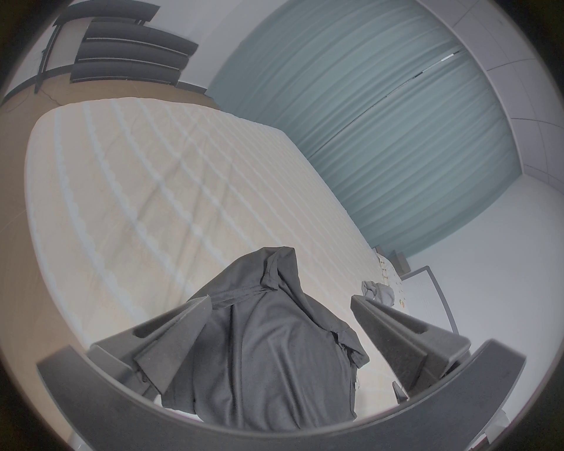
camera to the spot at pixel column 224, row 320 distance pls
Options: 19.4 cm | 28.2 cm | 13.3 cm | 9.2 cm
19.4 cm
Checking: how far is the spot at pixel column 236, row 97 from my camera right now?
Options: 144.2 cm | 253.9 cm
144.2 cm
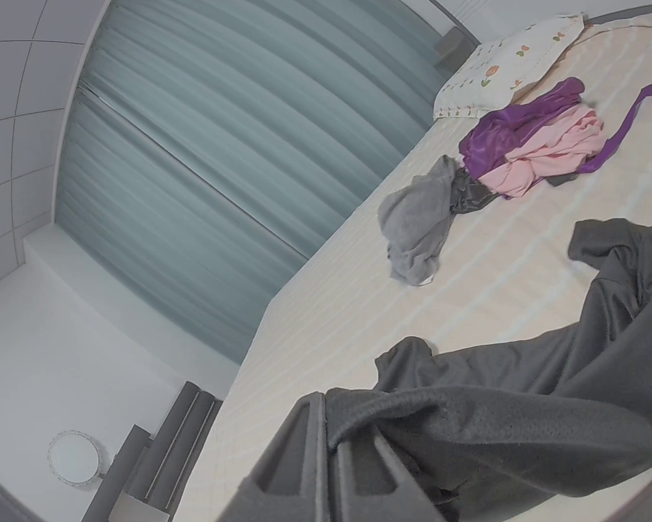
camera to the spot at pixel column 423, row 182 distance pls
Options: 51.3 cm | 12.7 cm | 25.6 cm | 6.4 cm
51.3 cm
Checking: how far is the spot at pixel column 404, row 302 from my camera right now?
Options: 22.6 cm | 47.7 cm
47.7 cm
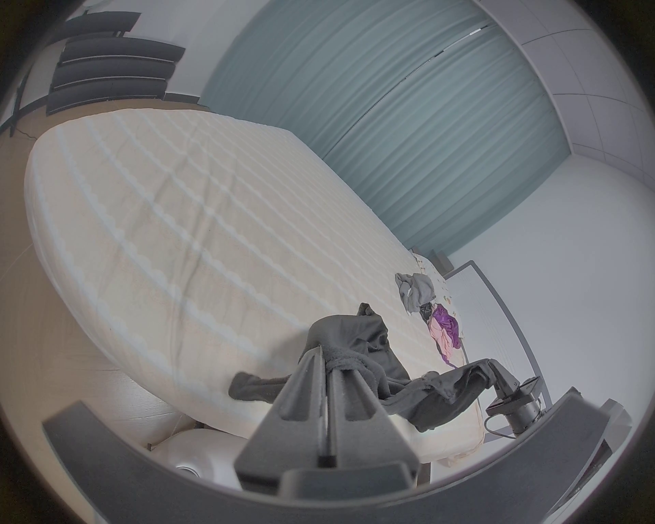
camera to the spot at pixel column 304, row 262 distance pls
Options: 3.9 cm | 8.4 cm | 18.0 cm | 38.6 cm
38.6 cm
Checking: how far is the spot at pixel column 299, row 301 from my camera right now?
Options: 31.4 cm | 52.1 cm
31.4 cm
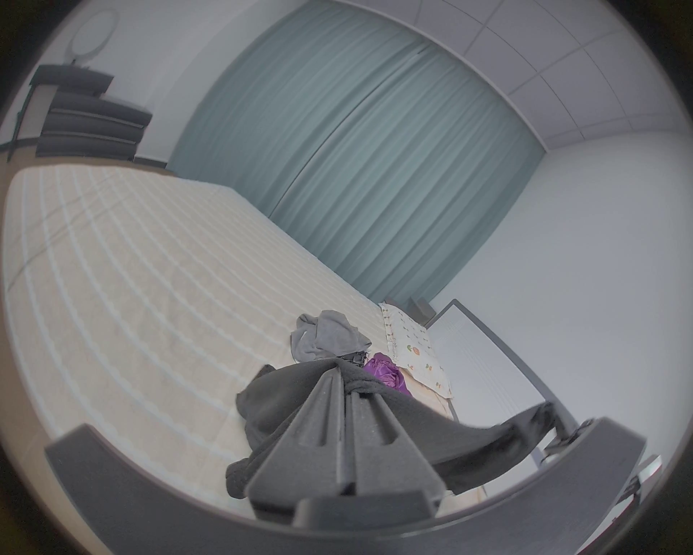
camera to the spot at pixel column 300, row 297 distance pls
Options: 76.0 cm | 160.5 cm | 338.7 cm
76.0 cm
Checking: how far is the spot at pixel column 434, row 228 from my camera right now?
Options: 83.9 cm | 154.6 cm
154.6 cm
